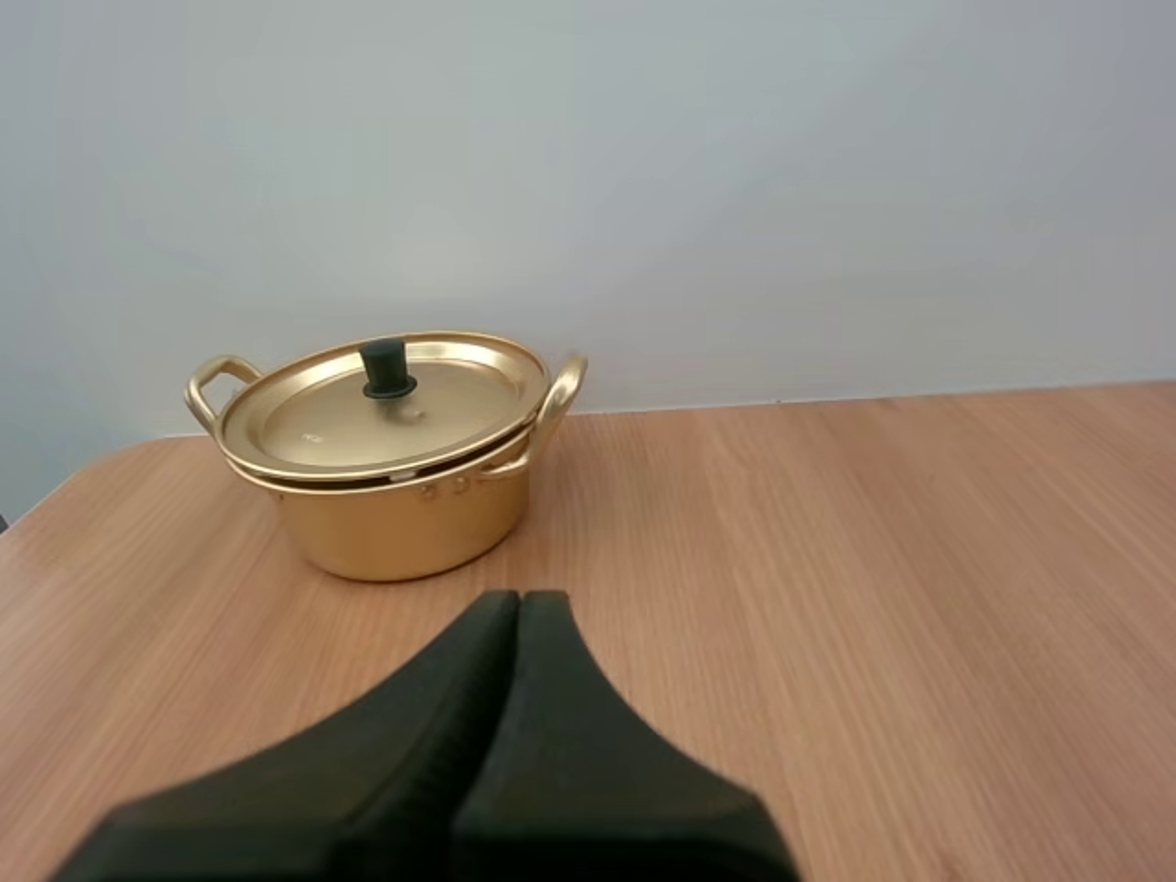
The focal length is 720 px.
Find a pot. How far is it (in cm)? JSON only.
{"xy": [390, 498], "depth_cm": 31.8}
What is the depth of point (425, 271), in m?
0.46
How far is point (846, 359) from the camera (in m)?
0.49
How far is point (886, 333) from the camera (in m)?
0.48
